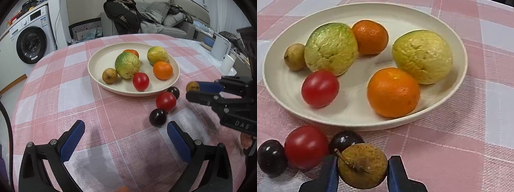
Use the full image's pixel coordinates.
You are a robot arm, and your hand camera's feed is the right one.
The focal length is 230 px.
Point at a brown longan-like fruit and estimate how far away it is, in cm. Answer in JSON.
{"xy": [362, 165], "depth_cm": 10.9}
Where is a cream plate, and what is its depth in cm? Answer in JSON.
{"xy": [425, 17], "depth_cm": 24.6}
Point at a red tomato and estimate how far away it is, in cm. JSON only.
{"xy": [306, 147], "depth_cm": 14.1}
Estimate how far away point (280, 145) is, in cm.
15.1
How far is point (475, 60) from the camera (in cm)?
22.7
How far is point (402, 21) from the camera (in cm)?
26.4
